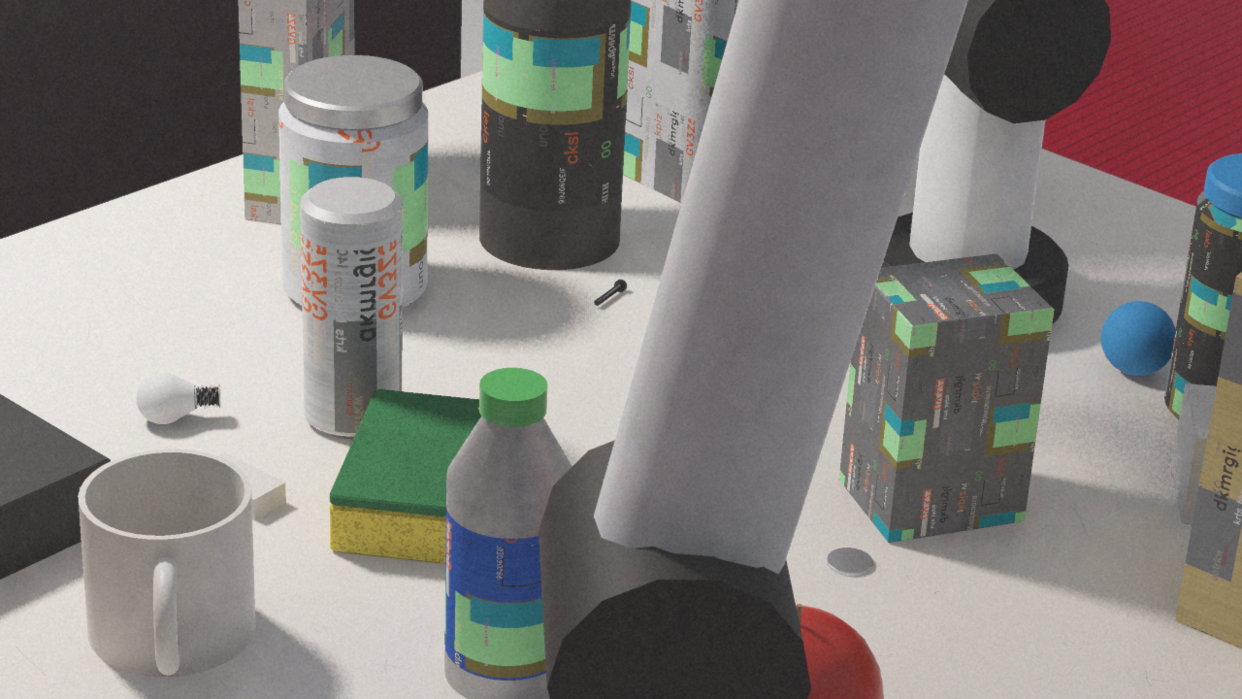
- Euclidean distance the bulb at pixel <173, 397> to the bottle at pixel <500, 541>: 0.3 metres
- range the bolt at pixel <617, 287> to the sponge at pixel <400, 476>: 0.3 metres
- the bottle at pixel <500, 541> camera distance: 1.1 metres
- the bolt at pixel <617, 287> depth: 1.5 metres
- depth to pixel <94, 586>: 1.2 metres
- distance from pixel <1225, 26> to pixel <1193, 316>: 2.8 metres
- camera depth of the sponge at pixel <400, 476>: 1.3 metres
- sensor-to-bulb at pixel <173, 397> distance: 1.4 metres
